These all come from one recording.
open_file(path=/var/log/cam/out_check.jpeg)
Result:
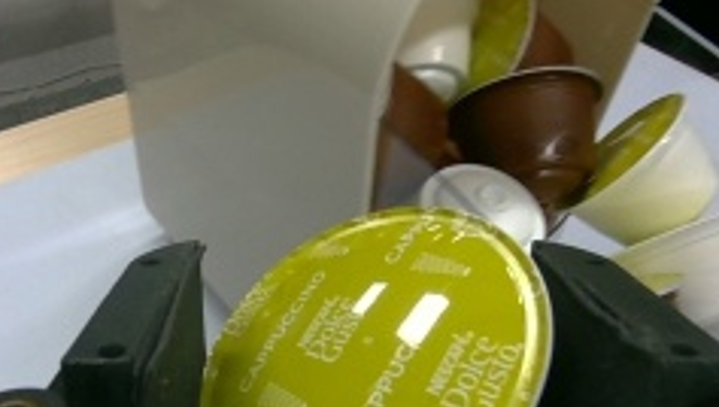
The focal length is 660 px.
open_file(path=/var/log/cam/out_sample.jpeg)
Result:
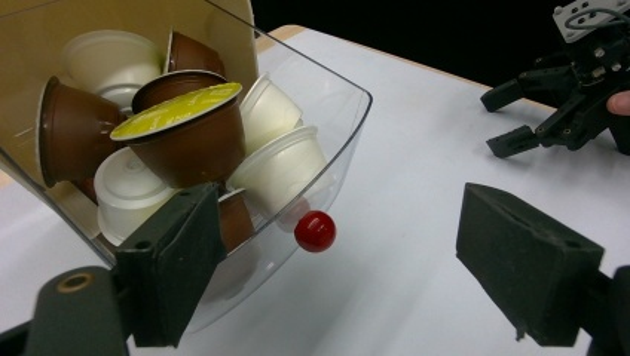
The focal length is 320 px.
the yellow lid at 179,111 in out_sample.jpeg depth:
11.6 centimeters
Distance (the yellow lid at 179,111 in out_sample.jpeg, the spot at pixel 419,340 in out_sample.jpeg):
20.4 centimeters
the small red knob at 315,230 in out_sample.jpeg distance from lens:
13.2 centimeters
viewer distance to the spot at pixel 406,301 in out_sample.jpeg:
23.3 centimeters
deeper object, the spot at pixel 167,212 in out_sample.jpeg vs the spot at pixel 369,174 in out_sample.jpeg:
The spot at pixel 369,174 in out_sample.jpeg
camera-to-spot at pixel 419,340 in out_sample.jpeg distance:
21.5 centimeters
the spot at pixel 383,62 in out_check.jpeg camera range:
15.2 centimeters
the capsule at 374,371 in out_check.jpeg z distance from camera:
8.4 centimeters
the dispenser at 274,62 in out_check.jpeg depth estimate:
18.6 centimeters
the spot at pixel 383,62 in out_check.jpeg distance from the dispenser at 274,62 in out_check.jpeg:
4.6 centimeters
